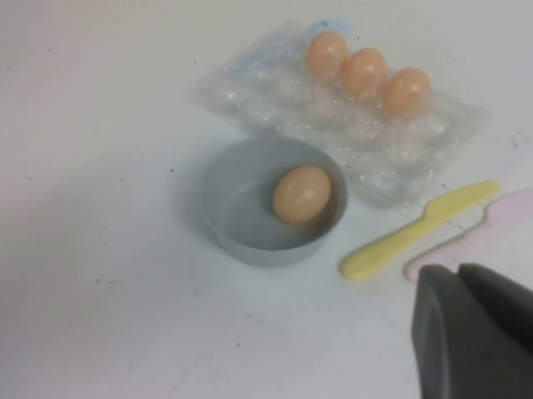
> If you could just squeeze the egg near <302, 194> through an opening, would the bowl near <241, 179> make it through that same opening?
No
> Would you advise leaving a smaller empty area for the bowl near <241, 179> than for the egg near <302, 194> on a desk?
No
